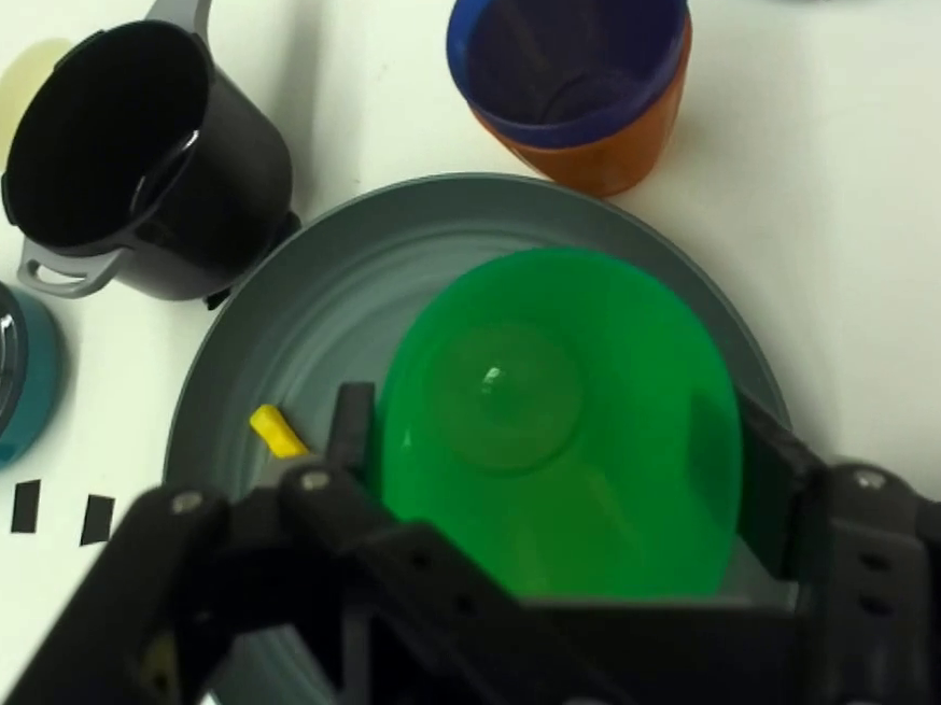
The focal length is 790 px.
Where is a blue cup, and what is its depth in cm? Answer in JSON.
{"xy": [570, 9], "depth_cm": 27.0}
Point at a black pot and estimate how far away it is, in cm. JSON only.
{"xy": [149, 157], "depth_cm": 42.3}
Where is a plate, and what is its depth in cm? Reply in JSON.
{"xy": [317, 319], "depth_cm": 36.2}
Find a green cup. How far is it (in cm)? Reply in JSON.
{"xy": [560, 450], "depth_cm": 15.3}
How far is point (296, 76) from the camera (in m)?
0.406
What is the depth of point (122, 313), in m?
0.418
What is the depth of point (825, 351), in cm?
28.7
